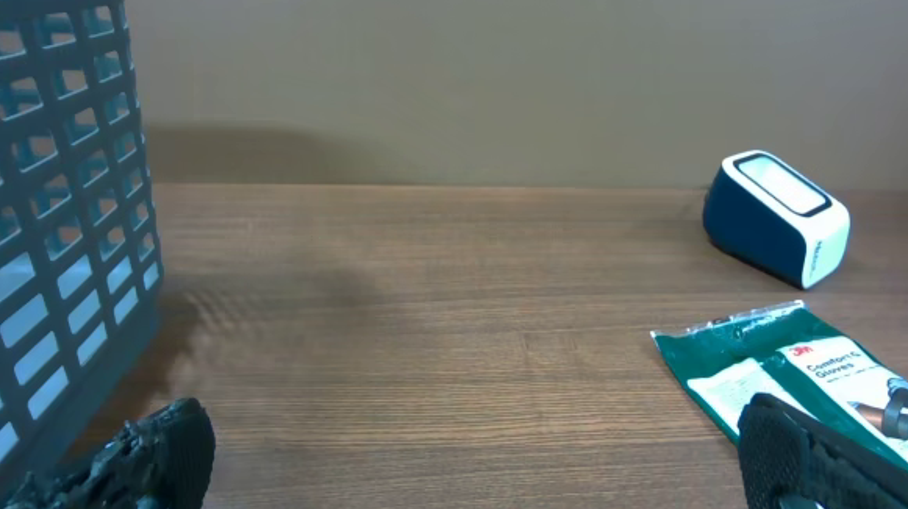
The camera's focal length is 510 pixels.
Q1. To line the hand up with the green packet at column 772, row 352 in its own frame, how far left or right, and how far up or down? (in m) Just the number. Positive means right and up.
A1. [0.210, -0.151]

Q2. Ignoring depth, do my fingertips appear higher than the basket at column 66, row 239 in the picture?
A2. no

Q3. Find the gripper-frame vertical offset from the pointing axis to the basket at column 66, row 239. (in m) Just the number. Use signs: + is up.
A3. -0.038

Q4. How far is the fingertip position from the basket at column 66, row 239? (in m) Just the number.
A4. 0.269

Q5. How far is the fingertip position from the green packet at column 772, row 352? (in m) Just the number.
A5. 0.337

